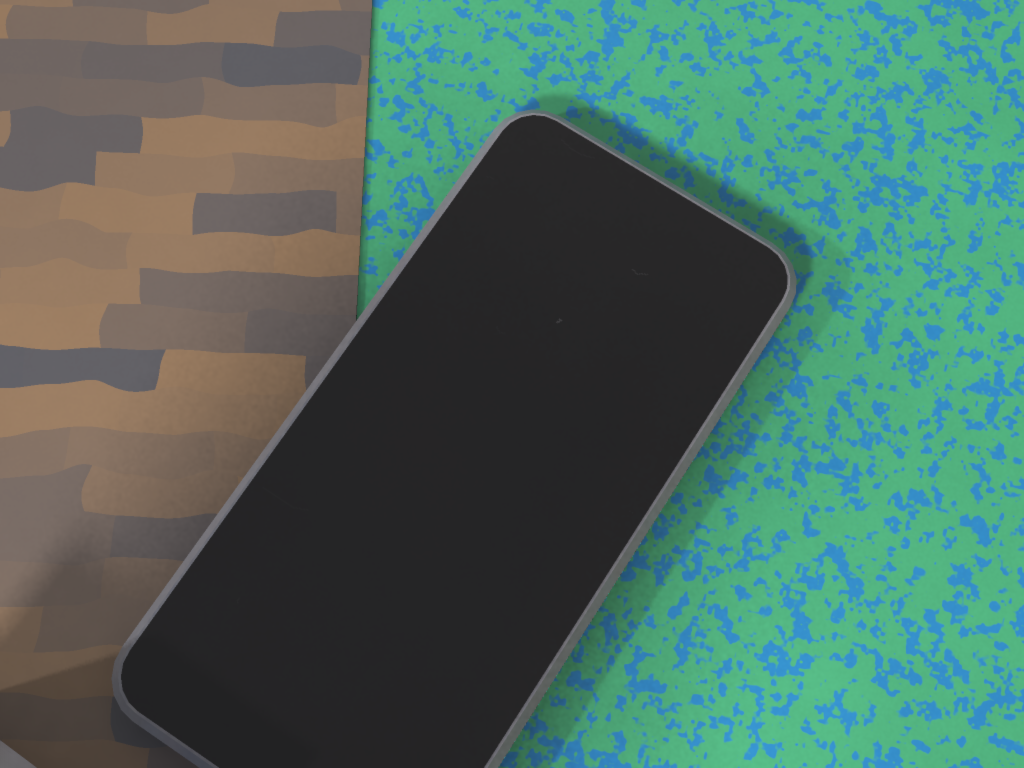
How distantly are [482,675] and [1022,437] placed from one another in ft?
0.377

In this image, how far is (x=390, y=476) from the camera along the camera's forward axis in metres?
0.283

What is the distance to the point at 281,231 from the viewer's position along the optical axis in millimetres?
306

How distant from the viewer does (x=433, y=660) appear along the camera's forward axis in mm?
274

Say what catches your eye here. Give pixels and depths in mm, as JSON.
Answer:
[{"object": "phone", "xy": [462, 471], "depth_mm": 284}]

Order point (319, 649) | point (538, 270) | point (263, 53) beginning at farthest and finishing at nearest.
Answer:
point (263, 53) > point (538, 270) > point (319, 649)

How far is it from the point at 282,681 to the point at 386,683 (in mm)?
19

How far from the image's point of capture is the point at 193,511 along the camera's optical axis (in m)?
0.290

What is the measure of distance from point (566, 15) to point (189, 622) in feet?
0.481

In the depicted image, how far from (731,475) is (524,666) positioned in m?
0.056

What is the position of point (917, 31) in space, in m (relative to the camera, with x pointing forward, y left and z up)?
(0.321, -0.085, 0.074)

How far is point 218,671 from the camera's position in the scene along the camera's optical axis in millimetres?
273

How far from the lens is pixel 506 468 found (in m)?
0.284

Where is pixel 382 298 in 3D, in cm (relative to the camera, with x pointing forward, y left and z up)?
(29.3, 2.5, 1.6)

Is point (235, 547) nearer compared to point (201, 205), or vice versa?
point (235, 547)

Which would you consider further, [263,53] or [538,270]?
[263,53]

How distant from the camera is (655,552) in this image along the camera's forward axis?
29.0cm

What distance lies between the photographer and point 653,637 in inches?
11.22
